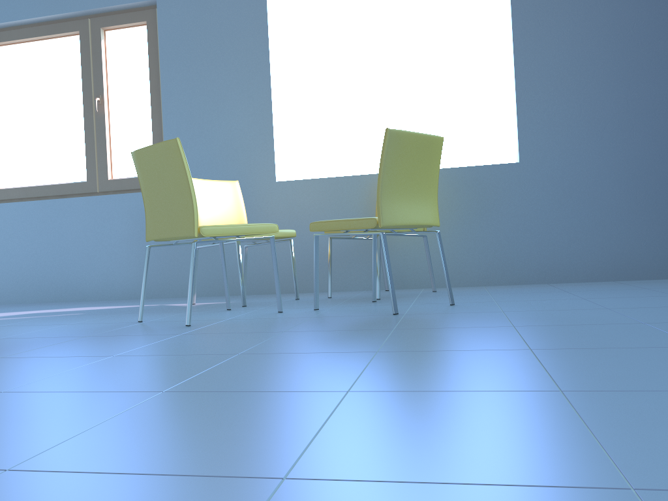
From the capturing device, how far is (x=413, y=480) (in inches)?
24.0

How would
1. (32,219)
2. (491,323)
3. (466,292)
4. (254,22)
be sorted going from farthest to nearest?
(32,219), (254,22), (466,292), (491,323)

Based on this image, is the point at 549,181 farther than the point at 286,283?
No

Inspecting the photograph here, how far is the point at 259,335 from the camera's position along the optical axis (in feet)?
5.87

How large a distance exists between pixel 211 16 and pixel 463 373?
333 centimetres

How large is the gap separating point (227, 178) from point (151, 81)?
2.90 ft

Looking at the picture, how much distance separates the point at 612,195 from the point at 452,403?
9.15 feet

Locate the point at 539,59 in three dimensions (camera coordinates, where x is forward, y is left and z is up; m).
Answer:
(3.33, -1.19, 1.10)

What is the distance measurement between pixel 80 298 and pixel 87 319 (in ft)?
4.79

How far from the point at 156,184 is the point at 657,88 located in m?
2.74

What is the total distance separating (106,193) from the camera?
399cm

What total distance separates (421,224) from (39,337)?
1.47m

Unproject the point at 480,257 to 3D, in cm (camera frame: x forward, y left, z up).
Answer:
(341, -86, -4)

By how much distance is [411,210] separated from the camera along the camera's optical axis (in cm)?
228

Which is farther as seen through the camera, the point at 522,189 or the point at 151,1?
the point at 151,1

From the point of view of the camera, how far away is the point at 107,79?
4.01 meters

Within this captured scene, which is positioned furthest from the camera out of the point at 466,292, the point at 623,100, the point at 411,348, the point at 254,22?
the point at 254,22

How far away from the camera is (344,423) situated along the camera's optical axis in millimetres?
828

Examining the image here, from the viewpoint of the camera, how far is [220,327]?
206 cm

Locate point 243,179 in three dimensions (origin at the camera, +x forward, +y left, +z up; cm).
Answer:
(371, 58, 46)

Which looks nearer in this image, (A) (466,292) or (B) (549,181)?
(A) (466,292)

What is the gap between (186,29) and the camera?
149 inches

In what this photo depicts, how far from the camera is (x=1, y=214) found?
4.08 m
